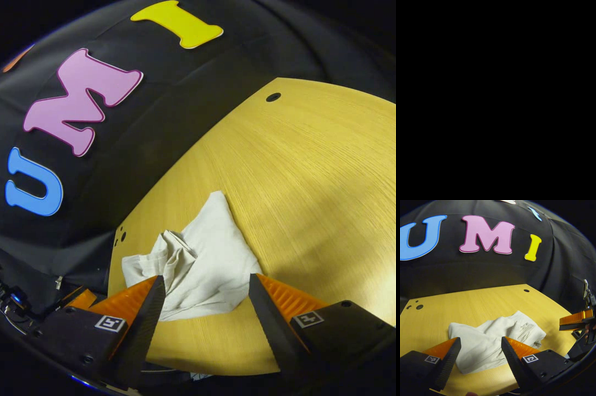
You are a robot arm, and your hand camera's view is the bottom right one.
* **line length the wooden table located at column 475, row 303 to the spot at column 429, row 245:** 17.9 inches
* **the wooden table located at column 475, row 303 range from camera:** 20.5 inches
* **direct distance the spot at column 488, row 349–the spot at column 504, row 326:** 4.7 inches
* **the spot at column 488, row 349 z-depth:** 8.3 inches
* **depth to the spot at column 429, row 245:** 8.8 inches
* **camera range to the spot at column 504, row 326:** 12.2 inches
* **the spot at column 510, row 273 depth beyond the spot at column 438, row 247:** 14.1 inches
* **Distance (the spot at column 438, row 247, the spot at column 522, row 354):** 19.1 inches
